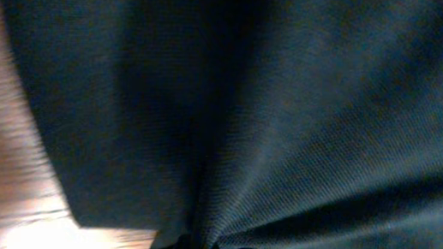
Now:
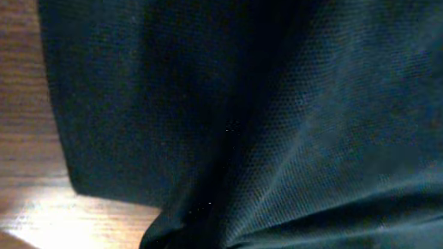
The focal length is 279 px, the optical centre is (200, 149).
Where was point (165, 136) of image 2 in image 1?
moved
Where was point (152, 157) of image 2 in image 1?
moved
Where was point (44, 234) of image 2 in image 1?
out of view
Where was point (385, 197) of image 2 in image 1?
[342, 201]
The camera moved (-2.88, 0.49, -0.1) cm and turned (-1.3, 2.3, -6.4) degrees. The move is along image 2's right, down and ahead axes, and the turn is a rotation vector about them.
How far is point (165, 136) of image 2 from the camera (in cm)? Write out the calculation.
Match in image 1: it moved, so can't triangulate
Depth by eye ≈ 10.0 cm
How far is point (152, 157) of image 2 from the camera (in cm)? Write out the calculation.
Match in image 1: it moved, so can't triangulate
Depth by eye ≈ 10.2 cm
